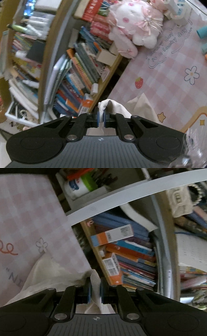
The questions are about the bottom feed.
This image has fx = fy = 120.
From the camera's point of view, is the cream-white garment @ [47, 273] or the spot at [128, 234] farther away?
That would be the spot at [128, 234].
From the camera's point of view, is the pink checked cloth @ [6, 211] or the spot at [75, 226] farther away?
That would be the spot at [75, 226].
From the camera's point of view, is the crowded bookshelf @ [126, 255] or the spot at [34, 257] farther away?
That would be the crowded bookshelf @ [126, 255].
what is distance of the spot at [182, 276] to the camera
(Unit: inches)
20.3 inches or so.
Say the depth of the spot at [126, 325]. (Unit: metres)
The spot at [126, 325] sits about 0.053 metres away.
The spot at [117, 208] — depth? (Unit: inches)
The depth is 18.2 inches.
